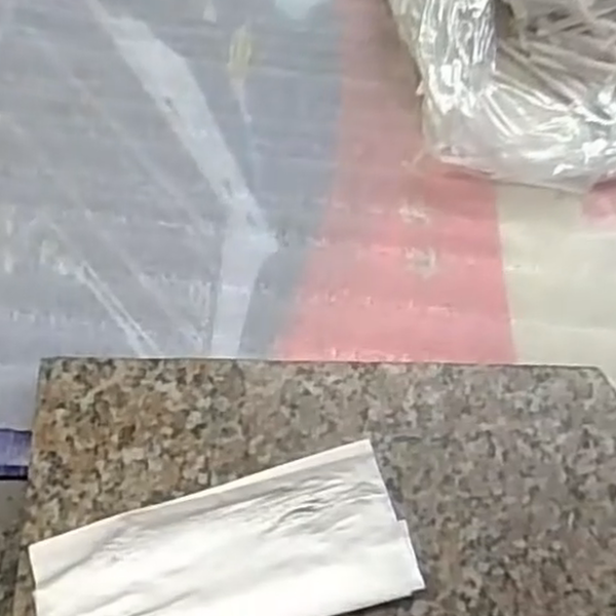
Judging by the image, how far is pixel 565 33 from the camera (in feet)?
1.323

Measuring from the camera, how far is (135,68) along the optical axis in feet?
1.253

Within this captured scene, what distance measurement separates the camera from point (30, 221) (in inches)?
13.56

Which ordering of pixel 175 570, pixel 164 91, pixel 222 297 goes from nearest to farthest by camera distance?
pixel 175 570
pixel 222 297
pixel 164 91

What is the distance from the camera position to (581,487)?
30.0cm

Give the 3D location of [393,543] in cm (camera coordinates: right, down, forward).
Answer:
(3.0, 8.5, 27.4)

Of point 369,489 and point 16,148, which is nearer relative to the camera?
point 369,489

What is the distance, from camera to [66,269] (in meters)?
0.338

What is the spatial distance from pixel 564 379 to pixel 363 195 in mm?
124

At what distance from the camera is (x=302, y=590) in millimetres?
266

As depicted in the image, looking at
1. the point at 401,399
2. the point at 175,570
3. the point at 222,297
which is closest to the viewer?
the point at 175,570

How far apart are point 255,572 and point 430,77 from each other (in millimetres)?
223

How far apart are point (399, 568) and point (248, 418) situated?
0.078m

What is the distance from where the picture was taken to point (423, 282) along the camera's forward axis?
35.6 cm

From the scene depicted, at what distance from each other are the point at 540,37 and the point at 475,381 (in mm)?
198

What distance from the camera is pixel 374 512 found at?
278 mm

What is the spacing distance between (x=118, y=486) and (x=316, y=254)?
0.142m

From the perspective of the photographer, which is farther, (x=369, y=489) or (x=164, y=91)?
(x=164, y=91)

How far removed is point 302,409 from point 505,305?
0.382ft

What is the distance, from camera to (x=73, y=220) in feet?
1.139

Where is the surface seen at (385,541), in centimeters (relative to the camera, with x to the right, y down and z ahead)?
(2.7, 8.5, 27.3)

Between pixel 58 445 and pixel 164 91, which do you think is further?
pixel 164 91

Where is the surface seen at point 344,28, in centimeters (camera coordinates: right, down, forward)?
(1.7, -14.5, 40.8)
